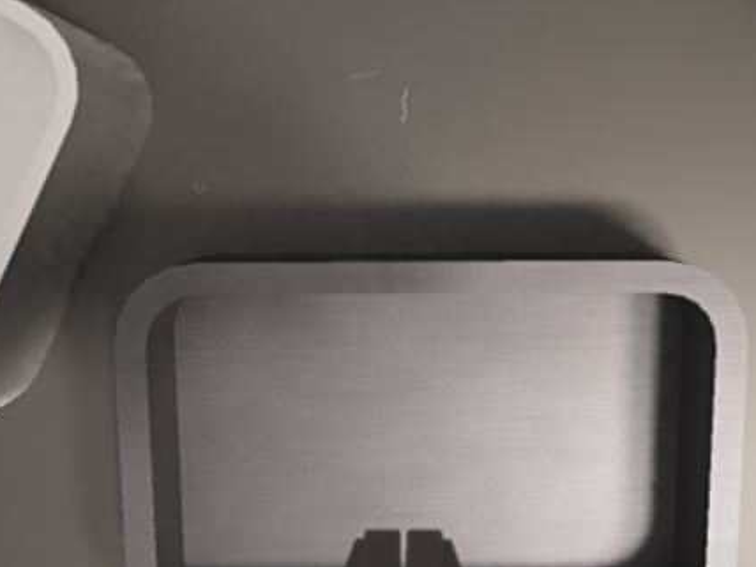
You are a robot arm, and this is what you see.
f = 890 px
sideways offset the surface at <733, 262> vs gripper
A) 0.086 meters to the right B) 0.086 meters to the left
A
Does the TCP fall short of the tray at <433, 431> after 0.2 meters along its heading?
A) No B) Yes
A
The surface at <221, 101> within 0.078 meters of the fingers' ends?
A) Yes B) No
B
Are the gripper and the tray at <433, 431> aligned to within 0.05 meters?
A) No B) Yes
B
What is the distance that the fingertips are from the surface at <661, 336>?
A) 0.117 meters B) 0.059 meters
A
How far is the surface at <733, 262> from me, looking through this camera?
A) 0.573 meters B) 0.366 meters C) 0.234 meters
C
